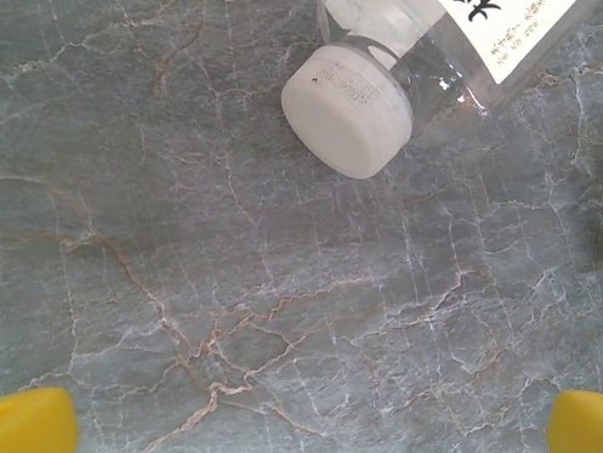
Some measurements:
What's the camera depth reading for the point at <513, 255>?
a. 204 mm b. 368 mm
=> a
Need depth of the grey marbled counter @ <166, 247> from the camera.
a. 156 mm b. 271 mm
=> a
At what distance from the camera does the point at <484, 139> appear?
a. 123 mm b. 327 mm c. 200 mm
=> c
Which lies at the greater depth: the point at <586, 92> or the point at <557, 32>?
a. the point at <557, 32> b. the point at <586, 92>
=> b
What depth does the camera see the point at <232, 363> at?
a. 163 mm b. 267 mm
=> a
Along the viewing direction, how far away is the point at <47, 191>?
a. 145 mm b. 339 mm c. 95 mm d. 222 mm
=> a
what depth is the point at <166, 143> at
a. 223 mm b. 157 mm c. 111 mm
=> b
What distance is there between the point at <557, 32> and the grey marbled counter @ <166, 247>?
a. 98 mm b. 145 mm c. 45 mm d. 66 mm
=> b
